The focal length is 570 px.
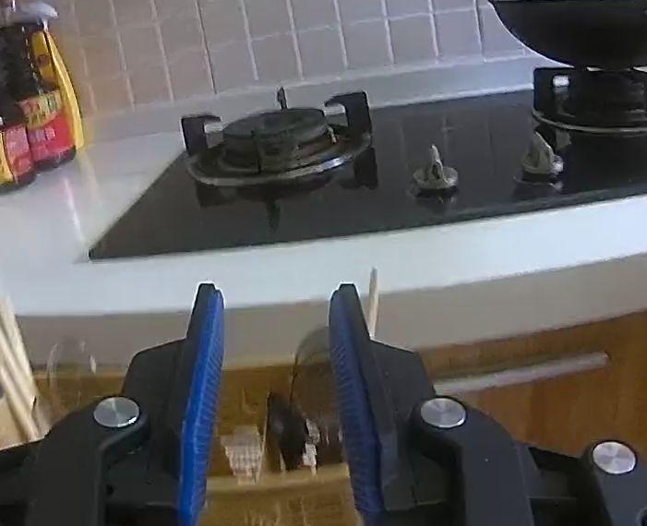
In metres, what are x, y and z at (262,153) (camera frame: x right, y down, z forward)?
(-0.066, -0.119, 0.610)

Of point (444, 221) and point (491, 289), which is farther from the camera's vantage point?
point (444, 221)

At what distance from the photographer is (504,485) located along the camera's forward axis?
68 millimetres

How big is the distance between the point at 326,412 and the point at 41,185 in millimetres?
656

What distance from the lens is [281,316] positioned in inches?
15.07

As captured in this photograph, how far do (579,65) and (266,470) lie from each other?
0.564 meters

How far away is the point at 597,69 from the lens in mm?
592

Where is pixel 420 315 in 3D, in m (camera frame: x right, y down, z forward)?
(0.065, 0.036, 0.379)

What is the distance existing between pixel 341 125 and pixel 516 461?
0.617 meters

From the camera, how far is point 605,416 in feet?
1.467

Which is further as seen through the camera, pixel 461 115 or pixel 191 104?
pixel 191 104

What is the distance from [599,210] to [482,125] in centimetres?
27.5

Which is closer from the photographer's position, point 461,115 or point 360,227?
point 360,227

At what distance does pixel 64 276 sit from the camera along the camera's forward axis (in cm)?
45.8

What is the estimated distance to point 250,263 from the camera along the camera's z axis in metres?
0.437

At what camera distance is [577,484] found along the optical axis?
73 millimetres

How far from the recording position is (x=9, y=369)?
0.846 feet

